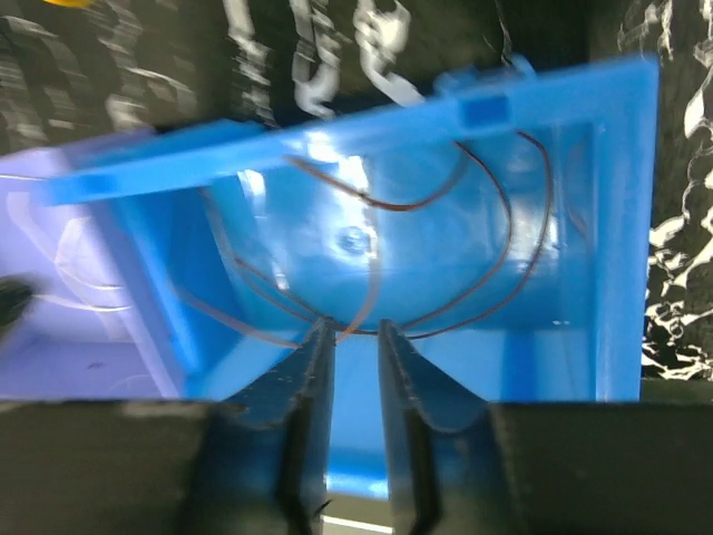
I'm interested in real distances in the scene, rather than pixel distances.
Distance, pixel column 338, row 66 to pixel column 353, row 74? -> Going straight from pixel column 338, row 66 to pixel column 353, row 74 covers 0.4 inches.
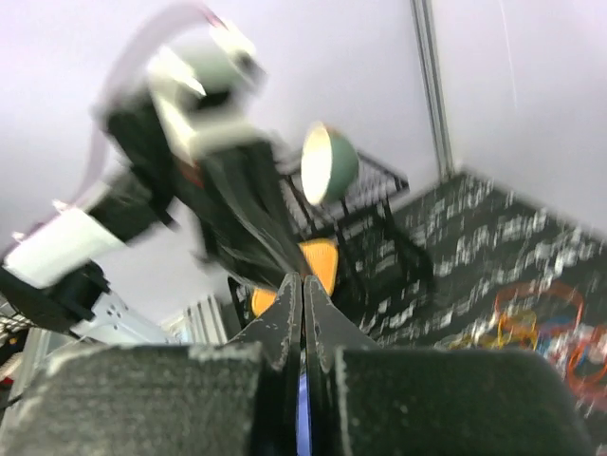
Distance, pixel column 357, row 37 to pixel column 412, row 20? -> Going straight from pixel column 357, row 37 to pixel column 412, row 20 covers 5.4 inches.
